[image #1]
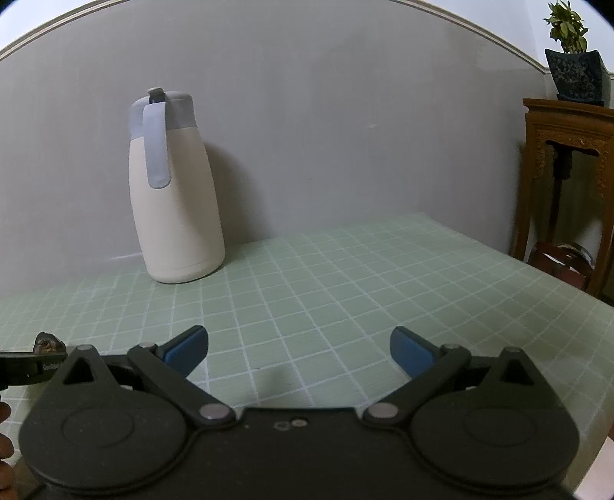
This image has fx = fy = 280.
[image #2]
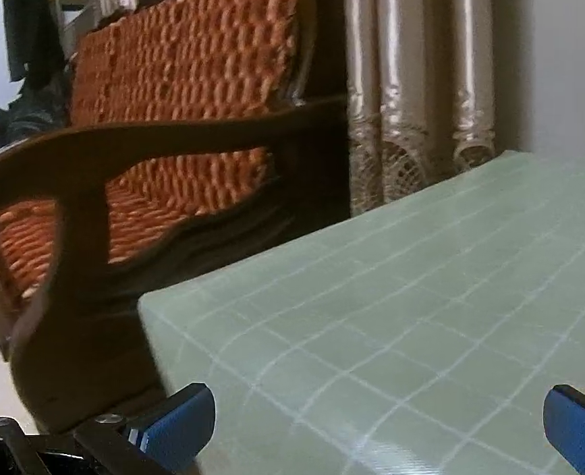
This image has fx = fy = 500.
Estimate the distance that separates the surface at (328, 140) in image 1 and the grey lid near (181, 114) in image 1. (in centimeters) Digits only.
27.8
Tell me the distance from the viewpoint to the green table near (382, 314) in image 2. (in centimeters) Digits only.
29.4
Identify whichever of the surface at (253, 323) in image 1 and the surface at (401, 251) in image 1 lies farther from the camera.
surface at (401, 251) in image 1
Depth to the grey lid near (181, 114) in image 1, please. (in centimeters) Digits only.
31.6
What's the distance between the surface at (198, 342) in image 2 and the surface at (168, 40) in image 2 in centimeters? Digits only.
108.0
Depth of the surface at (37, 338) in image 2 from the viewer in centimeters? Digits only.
57.6
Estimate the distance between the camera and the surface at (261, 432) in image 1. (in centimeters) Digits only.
5.1
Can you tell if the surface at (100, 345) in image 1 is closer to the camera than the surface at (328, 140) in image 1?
Yes.
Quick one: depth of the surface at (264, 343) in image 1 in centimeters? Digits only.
25.4
